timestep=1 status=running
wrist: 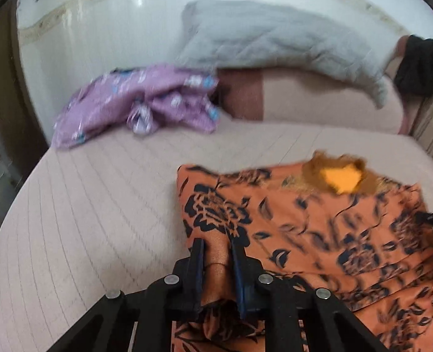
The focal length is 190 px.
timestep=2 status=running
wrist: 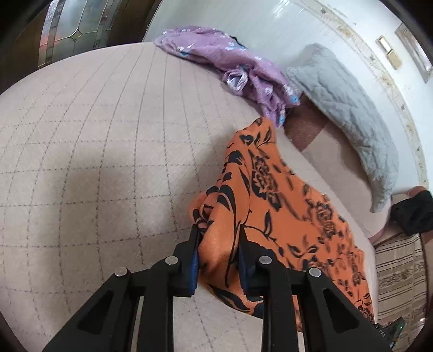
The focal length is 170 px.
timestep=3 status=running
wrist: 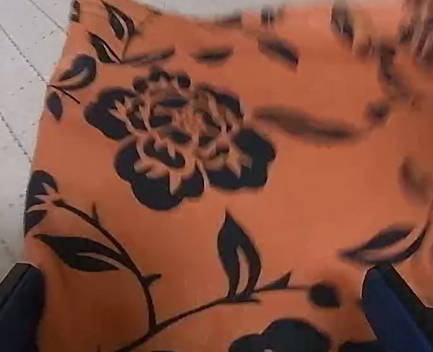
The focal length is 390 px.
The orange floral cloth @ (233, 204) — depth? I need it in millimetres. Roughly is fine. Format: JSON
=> {"value_mm": 144}
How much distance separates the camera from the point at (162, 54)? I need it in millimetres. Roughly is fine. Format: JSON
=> {"value_mm": 189}
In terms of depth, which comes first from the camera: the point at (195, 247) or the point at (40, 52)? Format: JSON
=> {"value": "point at (195, 247)"}
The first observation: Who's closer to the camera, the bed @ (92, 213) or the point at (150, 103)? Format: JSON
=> {"value": "bed @ (92, 213)"}
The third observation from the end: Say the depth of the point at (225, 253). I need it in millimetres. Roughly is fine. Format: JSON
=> {"value_mm": 106}
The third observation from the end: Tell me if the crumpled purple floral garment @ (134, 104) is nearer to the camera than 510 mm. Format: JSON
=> {"value": true}
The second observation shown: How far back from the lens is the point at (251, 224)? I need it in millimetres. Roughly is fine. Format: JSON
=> {"value_mm": 148}
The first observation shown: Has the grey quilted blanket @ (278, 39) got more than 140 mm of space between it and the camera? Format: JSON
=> {"value": true}
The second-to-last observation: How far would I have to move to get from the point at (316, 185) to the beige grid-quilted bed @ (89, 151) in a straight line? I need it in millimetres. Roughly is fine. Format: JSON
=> {"value_mm": 463}
